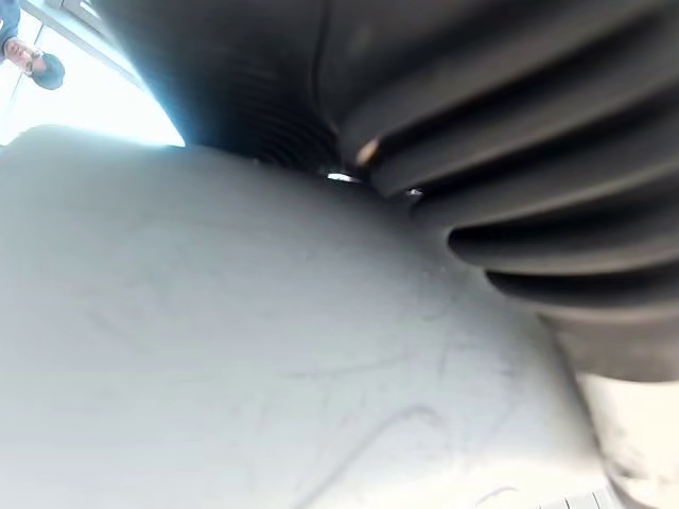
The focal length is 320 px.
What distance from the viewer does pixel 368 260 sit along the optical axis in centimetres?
7.5

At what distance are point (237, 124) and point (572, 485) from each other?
0.124 metres

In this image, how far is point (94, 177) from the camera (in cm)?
6.2

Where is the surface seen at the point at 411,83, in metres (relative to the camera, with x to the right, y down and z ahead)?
(0.010, -0.028, 0.051)

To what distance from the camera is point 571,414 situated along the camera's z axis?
3.22 inches

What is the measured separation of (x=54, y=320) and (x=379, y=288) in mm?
60

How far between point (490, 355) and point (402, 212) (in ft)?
0.134

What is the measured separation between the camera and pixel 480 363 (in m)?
0.076

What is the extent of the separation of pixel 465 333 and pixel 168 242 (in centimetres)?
6.9

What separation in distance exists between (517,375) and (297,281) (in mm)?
58

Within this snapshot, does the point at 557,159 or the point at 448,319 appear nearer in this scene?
the point at 557,159

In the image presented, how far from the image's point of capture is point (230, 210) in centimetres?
6.9

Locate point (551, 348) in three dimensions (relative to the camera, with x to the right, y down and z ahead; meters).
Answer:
(0.052, 0.022, 0.083)

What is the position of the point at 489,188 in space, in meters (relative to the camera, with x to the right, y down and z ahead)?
(0.024, -0.013, 0.054)

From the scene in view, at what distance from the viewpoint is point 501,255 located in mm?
63

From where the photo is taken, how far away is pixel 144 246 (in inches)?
2.44

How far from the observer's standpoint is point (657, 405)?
63 mm

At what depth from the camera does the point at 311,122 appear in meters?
0.071

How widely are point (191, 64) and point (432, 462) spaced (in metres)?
0.094

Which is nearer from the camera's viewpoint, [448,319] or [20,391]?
[20,391]
